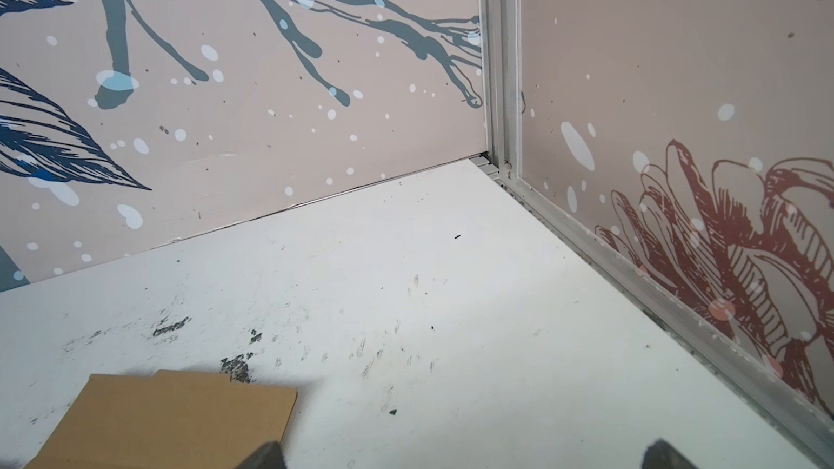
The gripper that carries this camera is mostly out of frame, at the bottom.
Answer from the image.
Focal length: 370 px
(1) Need the left-right offset of the cardboard located at (148, 440) wrt the fingertips.
Solution: Left by 19.0 centimetres
(2) Forward gap along the gripper's pointing direction between gripper tips and the cardboard located at (148, 440)?
Solution: 8.9 centimetres
